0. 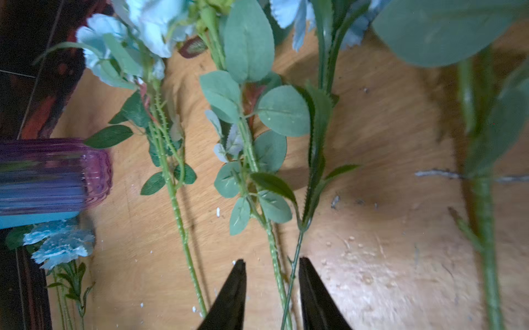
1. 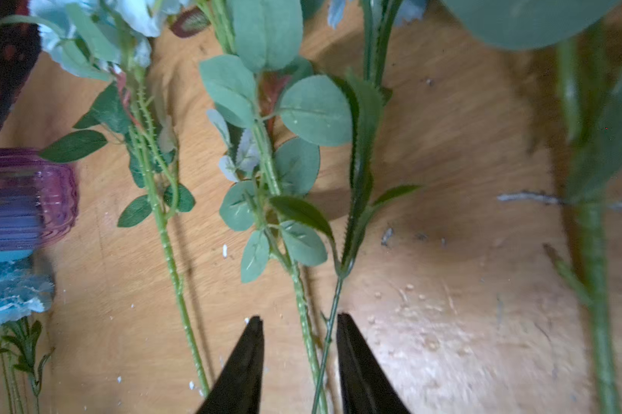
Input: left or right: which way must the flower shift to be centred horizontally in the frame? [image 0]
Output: Right
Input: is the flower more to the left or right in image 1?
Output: Left
